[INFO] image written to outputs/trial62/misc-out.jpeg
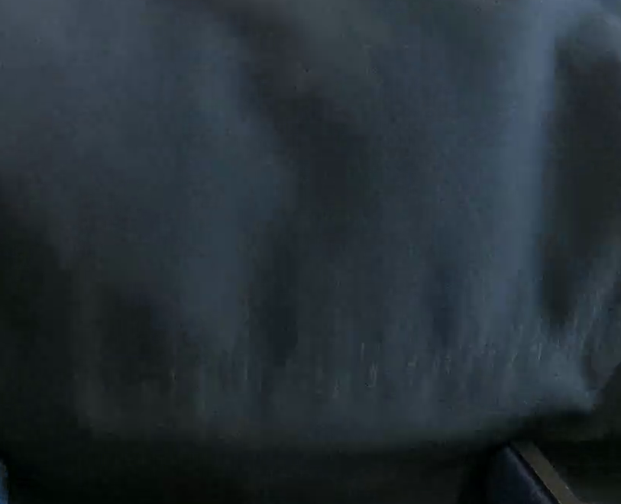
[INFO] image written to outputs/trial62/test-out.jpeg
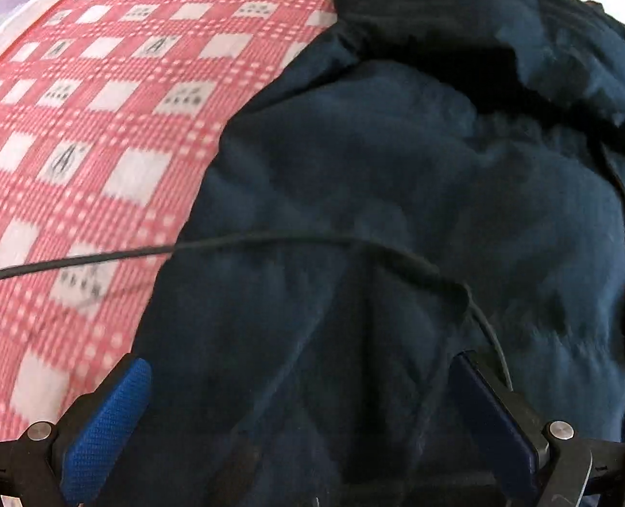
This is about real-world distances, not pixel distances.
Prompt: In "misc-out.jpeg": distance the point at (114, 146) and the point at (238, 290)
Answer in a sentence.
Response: distance from the point at (114, 146) to the point at (238, 290) is roughly 3.6 cm

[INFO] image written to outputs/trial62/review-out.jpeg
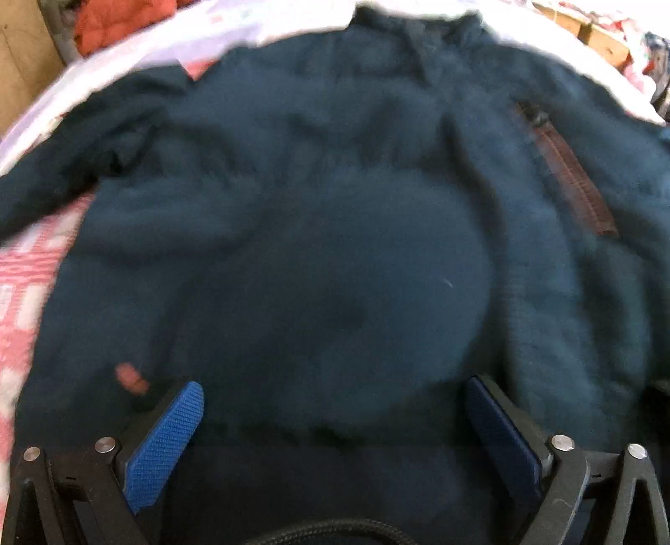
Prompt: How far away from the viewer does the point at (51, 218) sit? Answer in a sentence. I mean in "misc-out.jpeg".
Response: The distance between the lens and the point at (51, 218) is 8.2 cm.

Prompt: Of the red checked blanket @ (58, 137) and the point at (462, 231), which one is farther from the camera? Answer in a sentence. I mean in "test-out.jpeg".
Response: Between the point at (462, 231) and the red checked blanket @ (58, 137), the greater distance from the camera belongs to the red checked blanket @ (58, 137).

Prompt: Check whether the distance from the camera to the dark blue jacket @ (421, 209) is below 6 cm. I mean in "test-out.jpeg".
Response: no

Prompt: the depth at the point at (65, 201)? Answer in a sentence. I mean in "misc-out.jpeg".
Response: Along the camera's viewing axis, the point at (65, 201) is 8.2 cm out.

